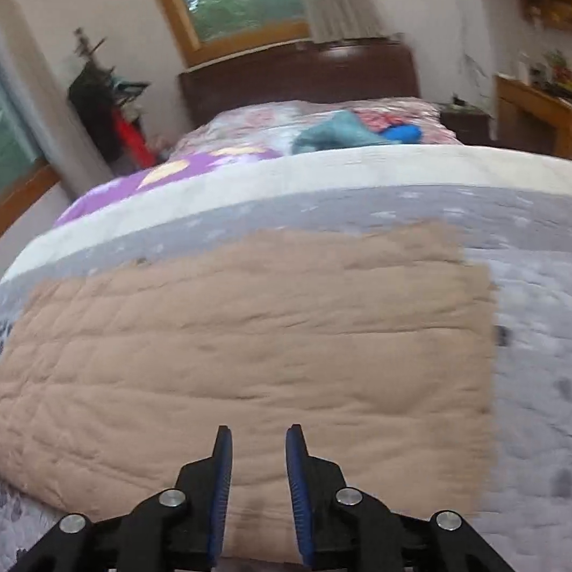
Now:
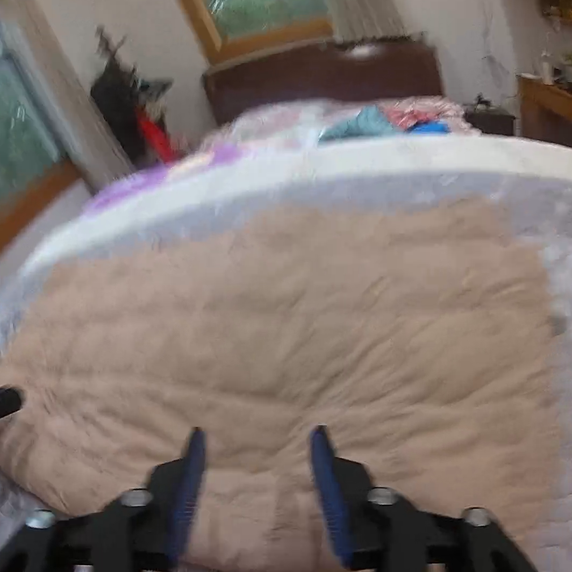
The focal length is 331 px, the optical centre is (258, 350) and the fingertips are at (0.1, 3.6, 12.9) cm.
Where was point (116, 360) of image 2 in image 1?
[102, 371]
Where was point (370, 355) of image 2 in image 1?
[330, 366]
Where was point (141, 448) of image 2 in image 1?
[127, 449]
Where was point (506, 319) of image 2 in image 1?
[454, 334]
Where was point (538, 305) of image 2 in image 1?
[488, 318]
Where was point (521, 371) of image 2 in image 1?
[468, 380]
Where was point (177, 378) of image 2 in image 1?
[157, 386]
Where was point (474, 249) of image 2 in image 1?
[426, 269]
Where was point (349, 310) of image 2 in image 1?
[310, 327]
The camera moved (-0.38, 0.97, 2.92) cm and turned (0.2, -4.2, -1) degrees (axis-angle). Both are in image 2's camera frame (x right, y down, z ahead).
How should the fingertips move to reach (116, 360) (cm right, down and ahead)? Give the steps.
Match in image 1: (102, 371)
Lens distortion: too large to triangulate
Estimated depth: about 26.9 cm
Right of the camera: about -12.4 cm
Down from the camera: about 0.9 cm
From the fingertips = (right, down, depth) - fingertips = (-12.4, 0.9, 26.9) - (0.1, 3.6, 12.9) = (-12.5, -2.7, 14.0) cm
If I closed now, would that point be between the fingertips? no
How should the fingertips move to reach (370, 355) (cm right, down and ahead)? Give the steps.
Match in image 1: (330, 366)
Lens distortion: too large to triangulate
Estimated depth: about 19.0 cm
Right of the camera: about 6.7 cm
Down from the camera: about 0.3 cm
From the fingertips = (right, down, depth) - fingertips = (6.7, 0.3, 19.0) - (0.1, 3.6, 12.9) = (6.6, -3.3, 6.1) cm
If I closed now, would that point be between the fingertips? no
